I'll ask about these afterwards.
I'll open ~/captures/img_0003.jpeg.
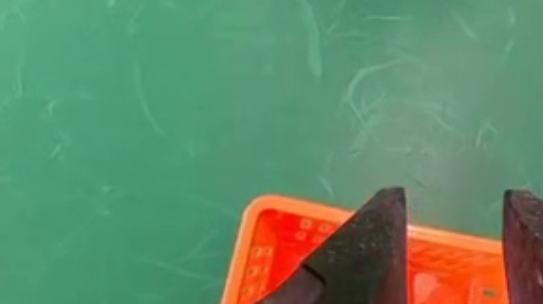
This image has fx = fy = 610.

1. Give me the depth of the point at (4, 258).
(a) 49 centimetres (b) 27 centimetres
b
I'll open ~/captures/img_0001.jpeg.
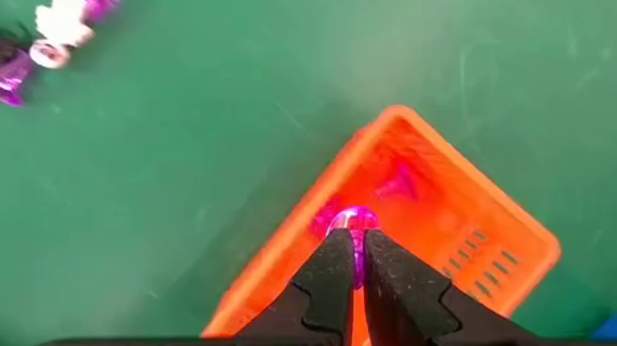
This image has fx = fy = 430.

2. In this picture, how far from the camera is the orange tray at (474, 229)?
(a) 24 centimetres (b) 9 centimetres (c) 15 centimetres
a
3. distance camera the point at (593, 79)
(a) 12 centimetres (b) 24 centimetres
b
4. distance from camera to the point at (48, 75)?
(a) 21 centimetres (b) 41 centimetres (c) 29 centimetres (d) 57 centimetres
a
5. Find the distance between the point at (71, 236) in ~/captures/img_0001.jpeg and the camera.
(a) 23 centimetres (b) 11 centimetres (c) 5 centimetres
a
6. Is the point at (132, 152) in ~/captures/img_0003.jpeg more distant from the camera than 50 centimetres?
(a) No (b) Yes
a
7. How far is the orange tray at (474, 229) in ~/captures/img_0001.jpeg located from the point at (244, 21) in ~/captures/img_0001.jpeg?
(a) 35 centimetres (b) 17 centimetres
b
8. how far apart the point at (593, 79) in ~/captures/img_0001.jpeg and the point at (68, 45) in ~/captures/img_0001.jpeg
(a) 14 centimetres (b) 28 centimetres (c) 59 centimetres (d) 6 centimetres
b
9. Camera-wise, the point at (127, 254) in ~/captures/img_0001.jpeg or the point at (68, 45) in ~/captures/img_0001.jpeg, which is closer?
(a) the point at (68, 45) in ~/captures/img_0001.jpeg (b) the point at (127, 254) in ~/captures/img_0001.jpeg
a
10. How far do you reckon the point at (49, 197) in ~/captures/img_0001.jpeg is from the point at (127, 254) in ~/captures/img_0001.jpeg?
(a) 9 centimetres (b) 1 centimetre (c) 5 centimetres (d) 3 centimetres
c
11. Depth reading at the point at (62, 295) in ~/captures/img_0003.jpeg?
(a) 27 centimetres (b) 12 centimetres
a
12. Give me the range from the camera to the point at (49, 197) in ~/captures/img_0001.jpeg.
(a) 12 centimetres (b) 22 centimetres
b
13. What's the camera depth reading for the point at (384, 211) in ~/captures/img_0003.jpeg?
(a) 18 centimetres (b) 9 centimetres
b
